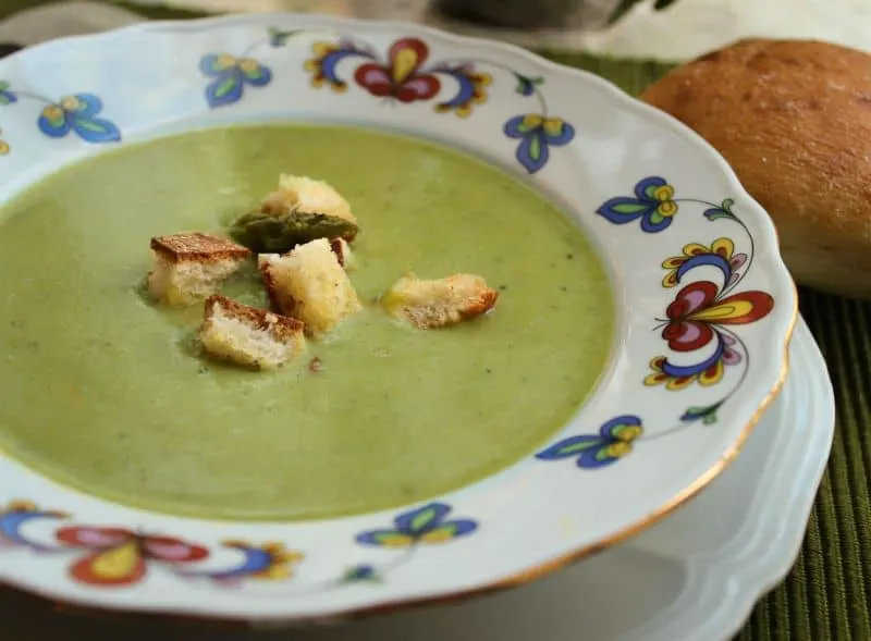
<question>Estimate the camera's range to the toasted crouton at column 439, row 299. Reply in plain English.</question>
<answer>Its depth is about 36.2 cm.</answer>
<question>Point column 364, row 174 is it farther from camera than the bread crust at column 197, row 248? Return a boolean.</question>
<answer>true</answer>
<question>Now find how far the bread crust at column 197, row 248 is from the toasted crouton at column 439, row 299. Reply in plain English.</question>
<answer>Around 5.6 cm, point to point.</answer>
<question>How far does point column 395, row 160 lie from the point of view of this shot? Reply in plain English.</question>
<answer>Point column 395, row 160 sits about 42.9 cm away.</answer>
